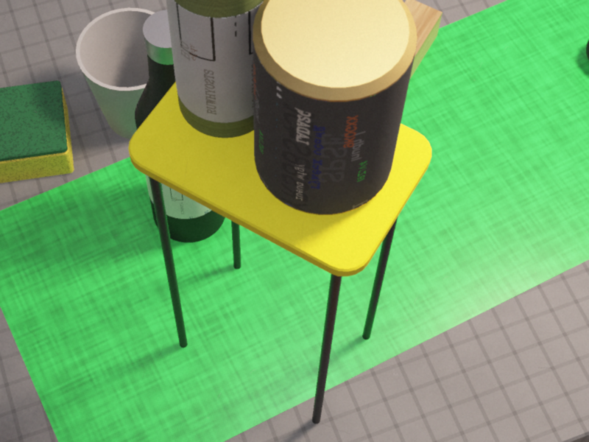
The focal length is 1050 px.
> Which one is closer up, the can at (x=329, y=99) or the point at (x=27, y=118)?
the can at (x=329, y=99)
> The point at (x=32, y=176) is how far from the camera?
34.0 inches
> Along the viewing direction, how far away is the point at (x=418, y=20)?
36.2 inches
> How far into the scene is the point at (x=247, y=82), counting from the camera?
20.9 inches
> What's the distance to the point at (x=31, y=110) from the camera position?
33.7 inches
> Work out how far the point at (x=62, y=310) is from the camera's viewpoint.
32.0 inches
> 70 inches: is the point at (x=106, y=4) farther than that from the camera?
no
> Calculate the distance from the can at (x=329, y=99) to the point at (x=418, y=20).
19.3 inches
